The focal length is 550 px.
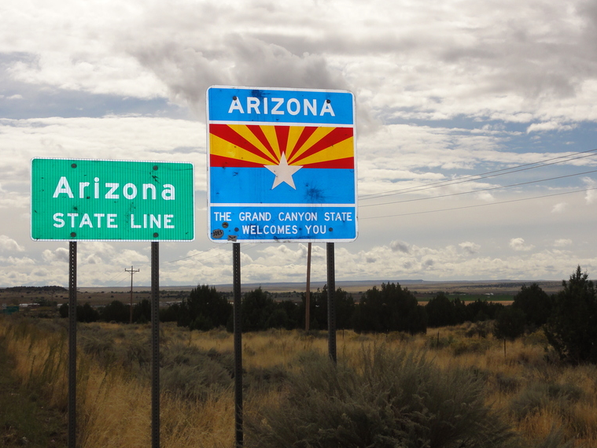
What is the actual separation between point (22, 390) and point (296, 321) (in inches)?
1167

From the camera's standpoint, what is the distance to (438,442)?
13.3 ft

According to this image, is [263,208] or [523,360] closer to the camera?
[263,208]

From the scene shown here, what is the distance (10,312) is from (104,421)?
57956 mm

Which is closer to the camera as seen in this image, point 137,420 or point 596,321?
point 137,420

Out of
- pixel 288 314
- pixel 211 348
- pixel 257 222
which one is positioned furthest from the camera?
pixel 288 314

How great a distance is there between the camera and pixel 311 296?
42.1 meters

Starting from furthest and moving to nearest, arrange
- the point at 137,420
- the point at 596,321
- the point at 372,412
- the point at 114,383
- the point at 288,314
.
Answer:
1. the point at 288,314
2. the point at 596,321
3. the point at 114,383
4. the point at 137,420
5. the point at 372,412

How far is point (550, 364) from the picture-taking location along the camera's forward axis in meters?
17.0

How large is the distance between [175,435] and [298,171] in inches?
164

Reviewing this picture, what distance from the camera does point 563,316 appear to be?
17.2 meters

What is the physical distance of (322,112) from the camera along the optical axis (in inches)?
231

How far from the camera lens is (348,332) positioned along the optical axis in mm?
35463

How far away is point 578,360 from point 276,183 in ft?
48.5

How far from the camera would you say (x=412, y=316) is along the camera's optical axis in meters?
34.3

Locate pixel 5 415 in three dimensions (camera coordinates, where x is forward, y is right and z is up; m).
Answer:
(9.76, -5.21, -3.39)

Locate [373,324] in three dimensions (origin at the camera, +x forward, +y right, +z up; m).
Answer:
(35.24, 4.80, -6.46)

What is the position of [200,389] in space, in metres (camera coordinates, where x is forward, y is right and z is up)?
(10.49, -1.88, -3.15)

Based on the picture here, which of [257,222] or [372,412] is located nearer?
[372,412]

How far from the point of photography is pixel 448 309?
47.6 metres

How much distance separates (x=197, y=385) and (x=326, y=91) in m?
6.86

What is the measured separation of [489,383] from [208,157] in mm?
10277

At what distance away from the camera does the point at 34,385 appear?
12.9 meters
